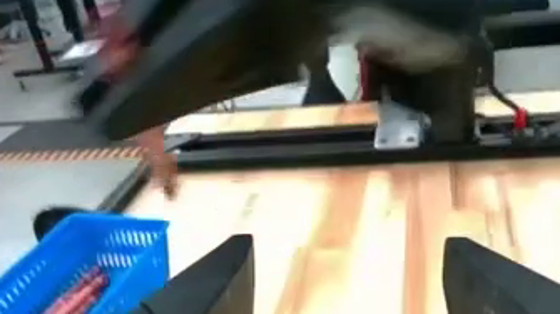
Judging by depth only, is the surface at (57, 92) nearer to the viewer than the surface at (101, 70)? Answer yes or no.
no
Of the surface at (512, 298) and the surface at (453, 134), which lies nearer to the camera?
surface at (512, 298)
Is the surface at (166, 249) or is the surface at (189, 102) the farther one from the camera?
surface at (166, 249)
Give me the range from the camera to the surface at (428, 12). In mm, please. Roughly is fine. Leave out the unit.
156
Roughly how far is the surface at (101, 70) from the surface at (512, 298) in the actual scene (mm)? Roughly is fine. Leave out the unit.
139
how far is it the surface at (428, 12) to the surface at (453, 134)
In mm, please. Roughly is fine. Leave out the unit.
471
